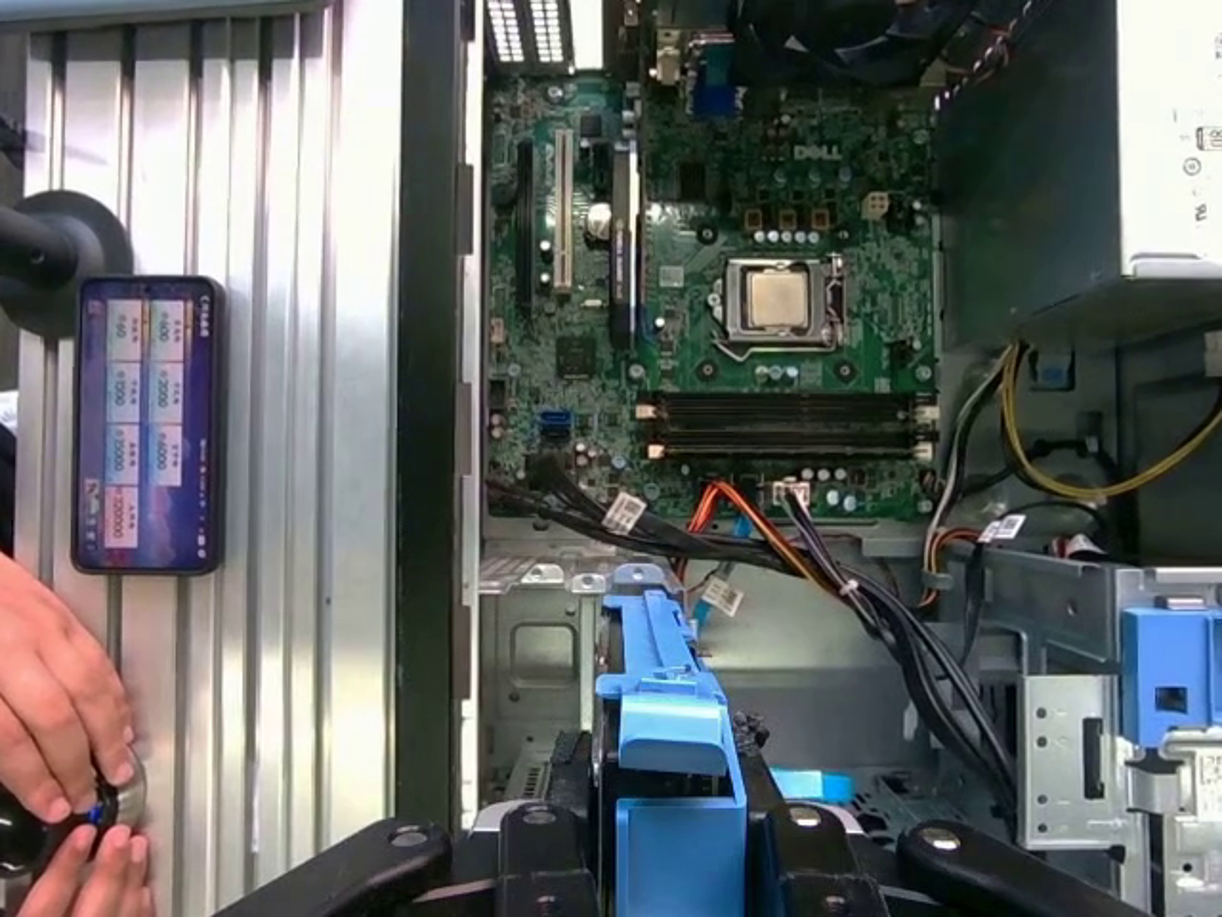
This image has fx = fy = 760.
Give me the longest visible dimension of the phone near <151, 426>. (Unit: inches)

6.5

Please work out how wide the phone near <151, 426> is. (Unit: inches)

3.2

